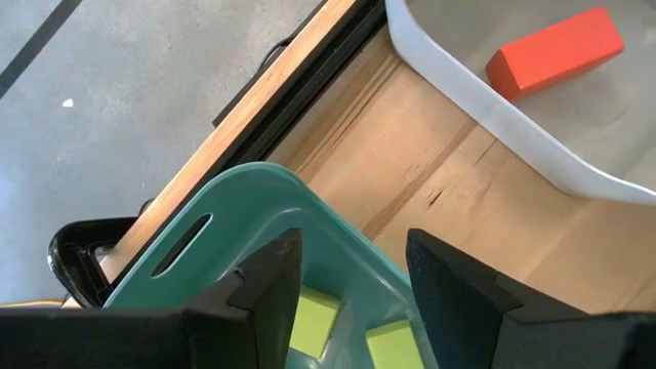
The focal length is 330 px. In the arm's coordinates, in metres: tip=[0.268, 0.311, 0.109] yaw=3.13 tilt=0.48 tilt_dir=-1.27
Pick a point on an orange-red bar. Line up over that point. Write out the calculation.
Orange-red bar: at (566, 50)
Spot straight below the gripper: (370, 237)
Gap right in the image ≈ 0.112 m
Gap up in the image ≈ 0.103 m
Image right, in the arm's axes = (cos(yaw), sin(yaw)) = (cos(3.13), sin(3.13)) = (-1.000, 0.012)
Image up, in the arm's axes = (-sin(yaw), cos(yaw)) = (-0.012, -1.000)
Move = gap right × image right + gap up × image up = 0.112 × (-1.000, 0.012) + 0.103 × (-0.012, -1.000) = (-0.113, -0.102) m
New position = tip + move = (0.268, 0.311) + (-0.113, -0.102) = (0.155, 0.209) m
Distance to move = √((-0.113)² + (-0.102)²) = 0.152 m
Lined up before moving (within 0.02 m)? 0.152 ≥ 0.02, so no
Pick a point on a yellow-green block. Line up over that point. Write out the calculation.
Yellow-green block: at (391, 338)
Spot straight below the gripper: (370, 237)
Gap right in the image ≈ 0.010 m
Gap up in the image ≈ -0.064 m
Image right, in the arm's axes = (cos(yaw), sin(yaw)) = (cos(3.13), sin(3.13)) = (-1.000, 0.012)
Image up, in the arm's axes = (-sin(yaw), cos(yaw)) = (-0.012, -1.000)
Move = gap right × image right + gap up × image up = 0.010 × (-1.000, 0.012) + (-0.064) × (-0.012, -1.000) = (-0.009, 0.064) m
New position = tip + move = (0.268, 0.311) + (-0.009, 0.064) = (0.259, 0.375) m
Distance to move = √((-0.009)² + 0.064²) = 0.065 m
Lined up before moving (within 0.02 m)? 0.065 ≥ 0.02, so no
